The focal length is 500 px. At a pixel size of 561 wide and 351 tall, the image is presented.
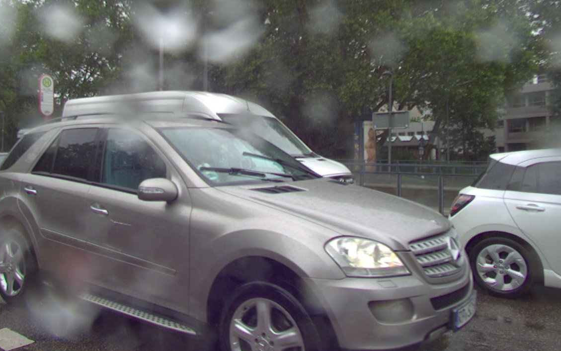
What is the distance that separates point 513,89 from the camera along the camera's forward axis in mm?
35230

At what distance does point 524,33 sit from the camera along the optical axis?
34928 mm

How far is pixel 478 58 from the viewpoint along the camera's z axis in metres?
30.8

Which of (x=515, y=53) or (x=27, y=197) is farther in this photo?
(x=515, y=53)

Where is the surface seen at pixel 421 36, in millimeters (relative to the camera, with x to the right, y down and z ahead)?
(8350, -8183, 30805)

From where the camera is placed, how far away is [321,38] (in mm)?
33588

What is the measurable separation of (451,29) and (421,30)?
7.57 feet

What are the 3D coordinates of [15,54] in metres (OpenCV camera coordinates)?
(-29.26, -12.89, 50.66)

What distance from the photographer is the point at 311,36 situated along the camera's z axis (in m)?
33.5

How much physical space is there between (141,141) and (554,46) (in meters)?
48.3

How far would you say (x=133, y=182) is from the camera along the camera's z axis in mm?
3283

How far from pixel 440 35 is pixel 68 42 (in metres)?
31.3

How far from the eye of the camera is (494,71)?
30.6 meters

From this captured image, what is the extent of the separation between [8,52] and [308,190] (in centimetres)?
5463

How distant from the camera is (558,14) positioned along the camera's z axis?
149ft

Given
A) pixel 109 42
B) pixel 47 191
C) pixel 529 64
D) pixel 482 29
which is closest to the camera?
pixel 47 191

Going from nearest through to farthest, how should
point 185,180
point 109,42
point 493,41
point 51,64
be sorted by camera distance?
point 185,180, point 493,41, point 51,64, point 109,42

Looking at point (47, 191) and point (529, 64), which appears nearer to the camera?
point (47, 191)

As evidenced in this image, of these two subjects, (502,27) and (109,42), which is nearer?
(502,27)

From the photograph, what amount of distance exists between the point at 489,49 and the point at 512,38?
5679 mm

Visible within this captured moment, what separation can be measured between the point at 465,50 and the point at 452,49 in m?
1.66

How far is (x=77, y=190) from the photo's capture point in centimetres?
391

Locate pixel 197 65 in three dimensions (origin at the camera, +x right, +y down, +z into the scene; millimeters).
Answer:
(-6887, -8856, 39938)
